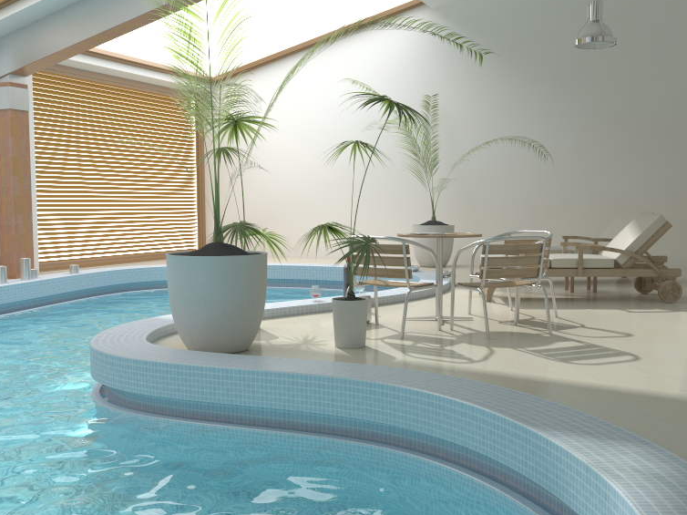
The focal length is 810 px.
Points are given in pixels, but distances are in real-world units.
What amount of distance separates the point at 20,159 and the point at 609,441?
9540 millimetres

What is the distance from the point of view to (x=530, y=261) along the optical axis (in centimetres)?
596

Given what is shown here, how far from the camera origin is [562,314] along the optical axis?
277 inches

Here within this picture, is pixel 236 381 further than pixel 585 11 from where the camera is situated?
No

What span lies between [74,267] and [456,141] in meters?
6.27

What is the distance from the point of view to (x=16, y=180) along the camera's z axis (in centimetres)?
1068

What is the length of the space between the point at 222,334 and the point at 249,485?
5.69 ft

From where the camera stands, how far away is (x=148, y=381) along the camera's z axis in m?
4.67

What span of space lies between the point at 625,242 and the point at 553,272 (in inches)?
31.7

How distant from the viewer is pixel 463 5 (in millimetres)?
12992

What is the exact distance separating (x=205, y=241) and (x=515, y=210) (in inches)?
234

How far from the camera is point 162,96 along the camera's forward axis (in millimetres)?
14616

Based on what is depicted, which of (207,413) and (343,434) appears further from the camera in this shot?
(207,413)

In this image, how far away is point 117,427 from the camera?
450 cm

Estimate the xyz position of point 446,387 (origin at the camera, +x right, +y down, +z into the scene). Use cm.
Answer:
(50, 63, 388)

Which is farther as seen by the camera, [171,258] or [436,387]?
[171,258]

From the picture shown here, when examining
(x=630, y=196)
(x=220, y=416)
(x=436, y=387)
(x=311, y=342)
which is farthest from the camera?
(x=630, y=196)

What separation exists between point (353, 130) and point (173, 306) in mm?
9156

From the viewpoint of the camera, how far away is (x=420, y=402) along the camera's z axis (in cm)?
385

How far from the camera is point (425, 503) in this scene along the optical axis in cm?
329

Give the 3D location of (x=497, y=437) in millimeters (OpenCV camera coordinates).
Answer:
(655, 762, 3395)

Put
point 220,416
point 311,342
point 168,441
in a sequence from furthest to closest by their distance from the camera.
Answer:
point 311,342
point 220,416
point 168,441

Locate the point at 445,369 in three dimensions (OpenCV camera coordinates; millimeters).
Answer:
(595, 656, 4702)
